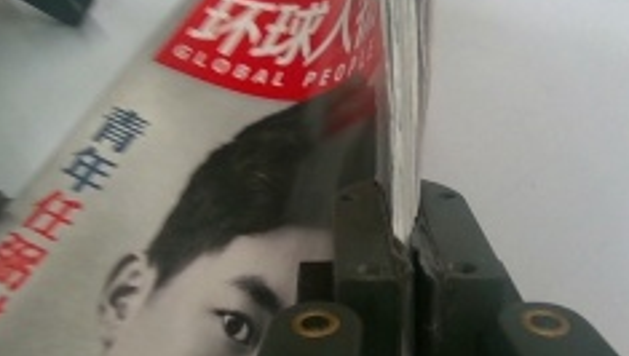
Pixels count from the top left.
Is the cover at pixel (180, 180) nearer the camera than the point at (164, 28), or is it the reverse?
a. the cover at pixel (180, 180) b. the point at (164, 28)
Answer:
a. the cover at pixel (180, 180)
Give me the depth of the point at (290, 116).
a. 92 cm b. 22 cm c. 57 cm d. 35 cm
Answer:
b. 22 cm
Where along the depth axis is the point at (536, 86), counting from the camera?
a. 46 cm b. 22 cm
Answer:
b. 22 cm
